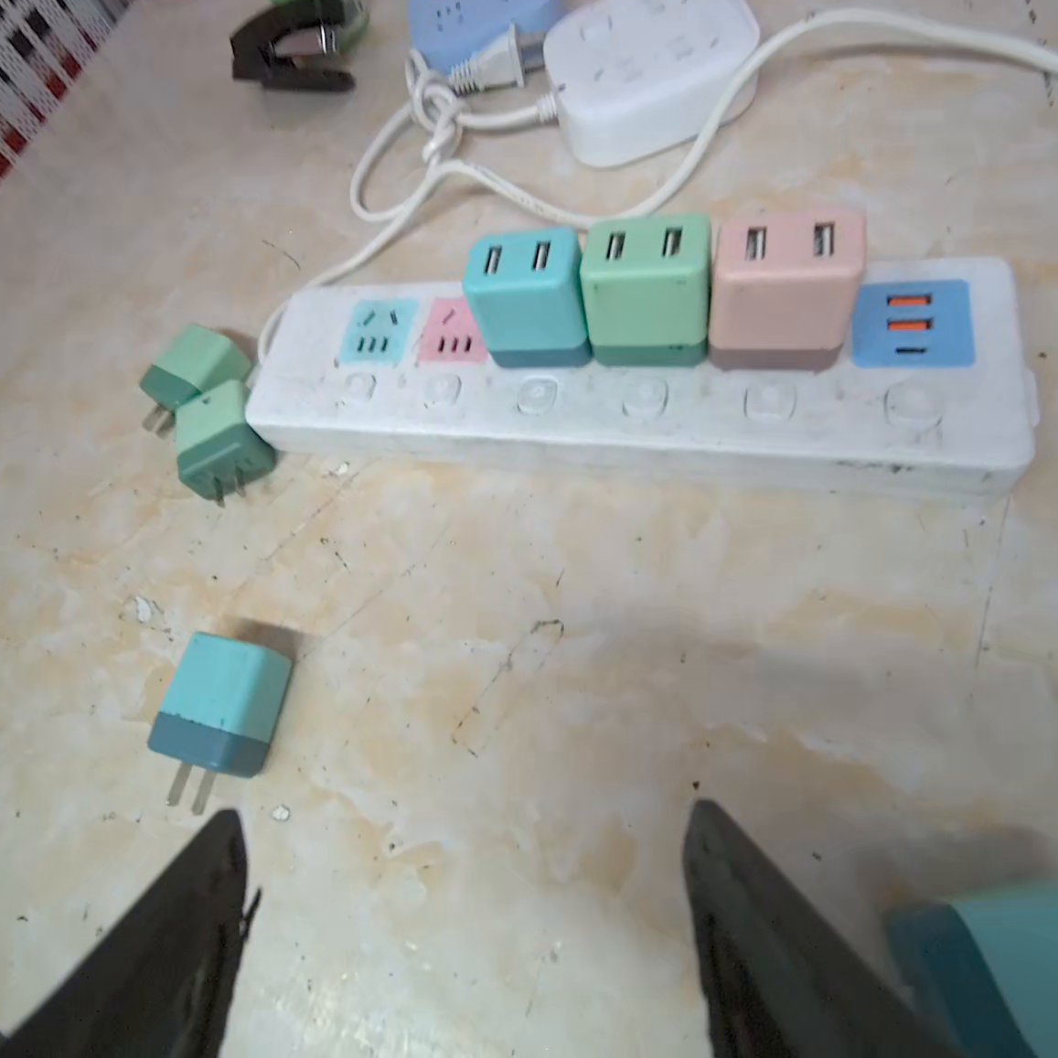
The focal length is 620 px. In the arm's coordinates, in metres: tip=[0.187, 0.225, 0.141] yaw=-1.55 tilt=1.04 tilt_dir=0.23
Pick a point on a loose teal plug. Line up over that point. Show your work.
Loose teal plug: at (220, 708)
Going straight down, the gripper lands at: (582, 866)
Offset right in the image ≈ -0.130 m
Offset up in the image ≈ 0.051 m
Image right, in the arm's axes = (cos(yaw), sin(yaw)) = (cos(-1.55), sin(-1.55)) = (0.021, -1.000)
Image up, in the arm's axes = (-sin(yaw), cos(yaw)) = (1.000, 0.021)
Move = offset right × image right + offset up × image up = -0.130 × (0.021, -1.000) + 0.051 × (1.000, 0.021) = (0.048, 0.131) m
New position = tip + move = (0.187, 0.225) + (0.048, 0.131) = (0.235, 0.356) m
Distance to move = √(0.048² + 0.131²) = 0.140 m
Lined up already (within 0.02 m)? 0.140 ≥ 0.02, so no
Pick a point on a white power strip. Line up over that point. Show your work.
White power strip: at (641, 428)
Going straight down, the gripper lands at: (582, 866)
Offset right in the image ≈ 0.041 m
Offset up in the image ≈ 0.130 m
Image right, in the arm's axes = (cos(yaw), sin(yaw)) = (cos(-1.55), sin(-1.55)) = (0.021, -1.000)
Image up, in the arm's axes = (-sin(yaw), cos(yaw)) = (1.000, 0.021)
Move = offset right × image right + offset up × image up = 0.041 × (0.021, -1.000) + 0.130 × (1.000, 0.021) = (0.131, -0.038) m
New position = tip + move = (0.187, 0.225) + (0.131, -0.038) = (0.318, 0.187) m
Distance to move = √(0.131² + (-0.038)²) = 0.136 m
Lined up already (within 0.02 m)? 0.136 ≥ 0.02, so no
